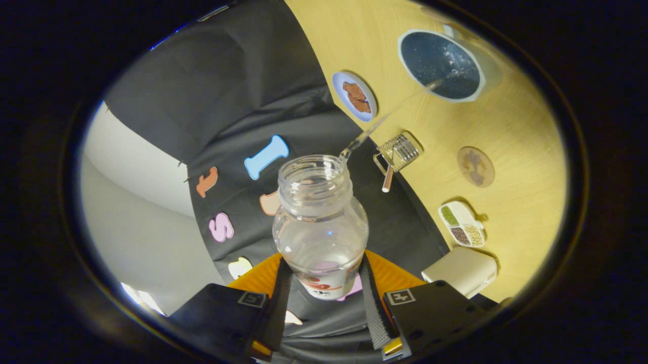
<question>For this image, determine the depth of pixel (267, 107). Use cm.</question>
<answer>About 97 cm.</answer>
<question>Check: pixel (219, 172) nearer than 230 cm to camera?</question>
<answer>yes</answer>
<question>Range to pixel (244, 125)? Use cm.</question>
<answer>102 cm.</answer>
<question>Does pixel (419, 182) appear closer to the camera than pixel (194, 197) in this picture?</question>
<answer>yes</answer>
<question>Pixel (390, 222) or pixel (379, 73), farther from camera?</question>
<answer>Pixel (390, 222), I'd say.</answer>
<question>Estimate, in the real 3D scene, the distance from pixel (244, 125) to pixel (379, 73). Use cm.</question>
<answer>Just about 108 cm.</answer>
<question>Distance from pixel (419, 182) to pixel (194, 197)? Use cm.</question>
<answer>Roughly 149 cm.</answer>
